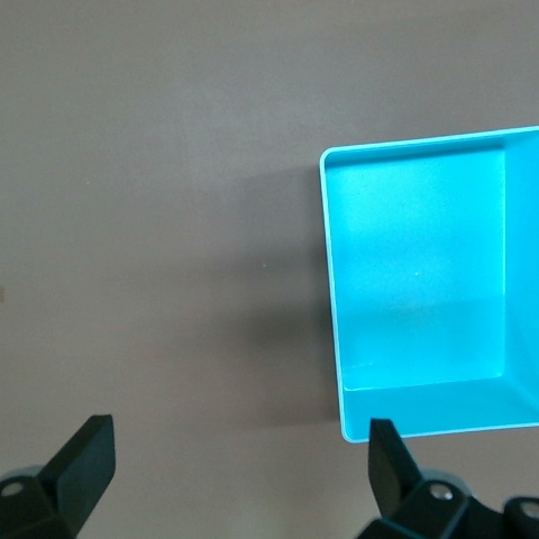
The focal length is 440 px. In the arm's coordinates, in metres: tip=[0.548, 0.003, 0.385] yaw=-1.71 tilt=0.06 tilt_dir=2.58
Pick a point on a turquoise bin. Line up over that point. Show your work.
Turquoise bin: pixel (445, 227)
Spot straight below the gripper: (270, 266)
Gap right in the picture: about 0.215 m
Gap up in the picture: about 0.046 m
Picture right, in the arm's axes = (cos(yaw), sin(yaw)) = (cos(-1.71), sin(-1.71)) = (-0.139, -0.990)
Picture up, in the arm's axes = (-sin(yaw), cos(yaw)) = (0.990, -0.139)
Move = gap right * picture right + gap up * picture up = 0.215 * (-0.139, -0.990) + 0.046 * (0.990, -0.139) = (0.016, -0.219) m
Goal = tip + move = (0.548, 0.003) + (0.016, -0.219) = (0.564, -0.216) m
Length of the move = sqrt(0.016^2 + (-0.219)^2) = 0.220 m
Lined up before the move (within 0.02 m)? 0.220 >= 0.02, so no
